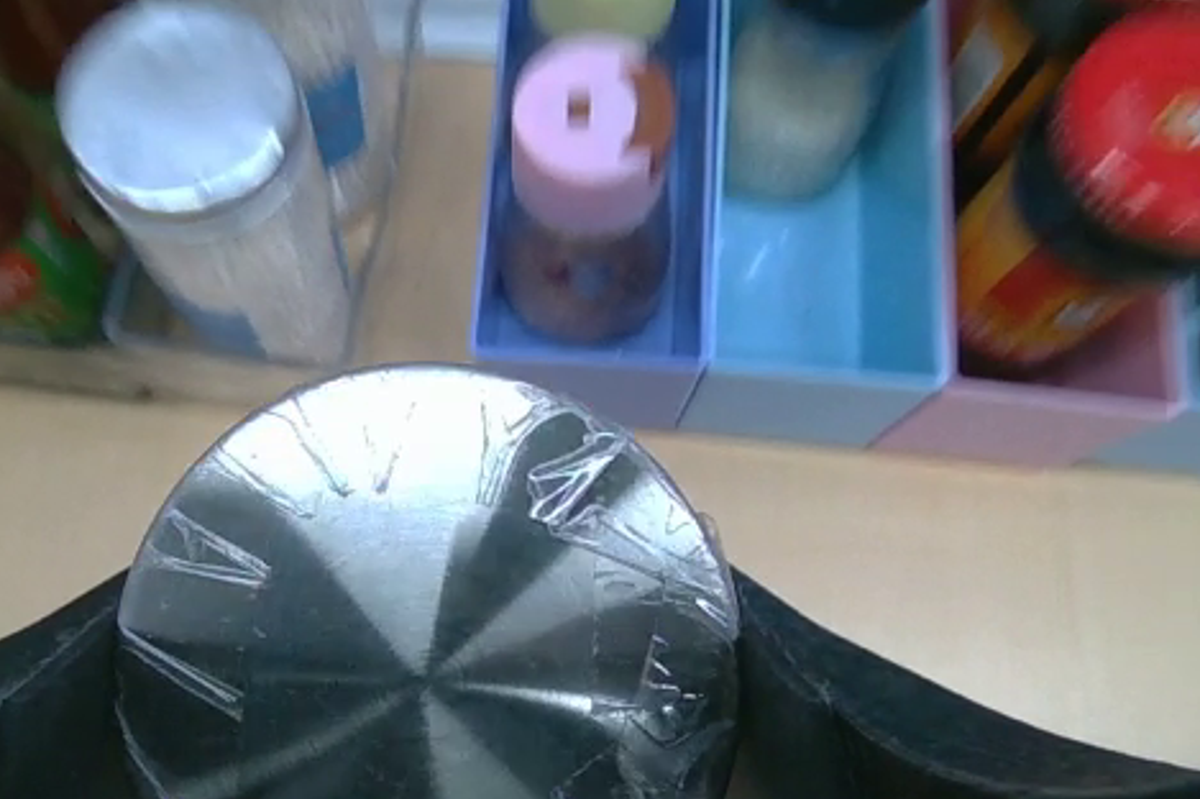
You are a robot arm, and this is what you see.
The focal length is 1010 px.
- Is the silver lid near (177, 98)'s width under 3.7 centimetres?
- No.
- Which is the far one, the silver lid near (177, 98) or the glossy blue plastic tray near (638, 380)?
- The glossy blue plastic tray.
- Any idea how far the silver lid near (177, 98) is from the glossy blue plastic tray near (638, 380)? Give it in centimeters.
- ~17.3 centimetres.
